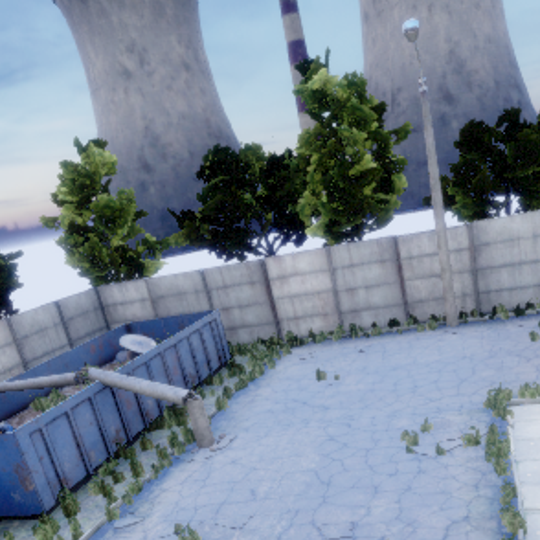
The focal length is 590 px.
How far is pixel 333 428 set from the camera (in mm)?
15245

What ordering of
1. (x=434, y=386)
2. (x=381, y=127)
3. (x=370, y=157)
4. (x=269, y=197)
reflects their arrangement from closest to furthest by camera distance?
(x=434, y=386) < (x=370, y=157) < (x=381, y=127) < (x=269, y=197)

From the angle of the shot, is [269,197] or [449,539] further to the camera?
[269,197]

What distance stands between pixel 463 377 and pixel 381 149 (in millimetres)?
11941

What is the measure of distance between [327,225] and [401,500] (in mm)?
17211

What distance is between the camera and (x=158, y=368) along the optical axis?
19.4 metres

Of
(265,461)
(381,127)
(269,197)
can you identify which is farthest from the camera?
(269,197)

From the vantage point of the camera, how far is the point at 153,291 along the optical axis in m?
28.0

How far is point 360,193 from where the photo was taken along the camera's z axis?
24.2 metres

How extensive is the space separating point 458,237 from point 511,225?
2.04 m

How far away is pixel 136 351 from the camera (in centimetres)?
2294

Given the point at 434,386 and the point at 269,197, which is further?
the point at 269,197

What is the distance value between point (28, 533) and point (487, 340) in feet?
50.2

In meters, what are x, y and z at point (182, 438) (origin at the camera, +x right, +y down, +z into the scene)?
(-2.56, 4.97, 17.03)

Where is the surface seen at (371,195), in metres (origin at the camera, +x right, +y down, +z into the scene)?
(4.18, -2.84, 24.39)

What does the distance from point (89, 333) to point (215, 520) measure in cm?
1774

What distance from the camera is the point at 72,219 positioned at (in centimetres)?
3136

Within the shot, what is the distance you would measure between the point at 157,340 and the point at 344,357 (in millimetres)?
8363

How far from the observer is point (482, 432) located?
42.2 feet

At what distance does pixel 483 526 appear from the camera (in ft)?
30.8

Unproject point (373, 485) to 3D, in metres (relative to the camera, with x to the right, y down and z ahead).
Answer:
(2.20, 4.55, 11.70)

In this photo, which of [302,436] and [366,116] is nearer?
[302,436]

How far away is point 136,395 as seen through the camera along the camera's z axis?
58.8ft
